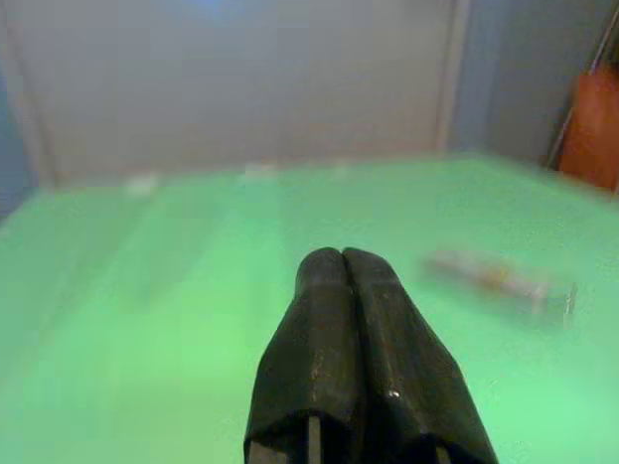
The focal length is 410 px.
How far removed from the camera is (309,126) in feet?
2.94

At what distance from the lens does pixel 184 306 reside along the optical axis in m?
0.29

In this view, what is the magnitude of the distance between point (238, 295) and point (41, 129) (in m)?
0.72

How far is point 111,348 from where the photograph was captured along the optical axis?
0.26 metres

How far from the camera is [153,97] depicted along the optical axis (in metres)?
0.81

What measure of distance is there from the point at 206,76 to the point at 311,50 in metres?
0.22

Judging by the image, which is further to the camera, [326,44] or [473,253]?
[326,44]

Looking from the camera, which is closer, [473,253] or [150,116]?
[473,253]

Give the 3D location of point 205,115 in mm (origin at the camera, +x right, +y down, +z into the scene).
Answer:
(-214, -238, 836)

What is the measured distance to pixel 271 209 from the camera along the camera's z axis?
469 millimetres

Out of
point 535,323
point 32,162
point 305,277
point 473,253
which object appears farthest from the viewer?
point 32,162

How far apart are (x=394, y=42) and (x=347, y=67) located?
0.12 meters

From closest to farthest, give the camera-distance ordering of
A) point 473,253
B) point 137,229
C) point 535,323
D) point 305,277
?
point 305,277
point 535,323
point 473,253
point 137,229

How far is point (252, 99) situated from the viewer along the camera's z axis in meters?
0.85

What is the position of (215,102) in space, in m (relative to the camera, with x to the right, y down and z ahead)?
(-0.193, -0.264, 0.832)

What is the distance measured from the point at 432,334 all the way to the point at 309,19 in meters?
0.87

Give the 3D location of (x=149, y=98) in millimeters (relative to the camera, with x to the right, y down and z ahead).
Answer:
(-317, -264, 805)

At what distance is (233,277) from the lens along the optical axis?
330mm

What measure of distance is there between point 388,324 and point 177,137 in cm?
85.0

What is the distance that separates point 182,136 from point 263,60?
0.750 ft

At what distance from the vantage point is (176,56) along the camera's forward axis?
0.79m

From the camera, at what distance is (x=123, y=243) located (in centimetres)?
39.3
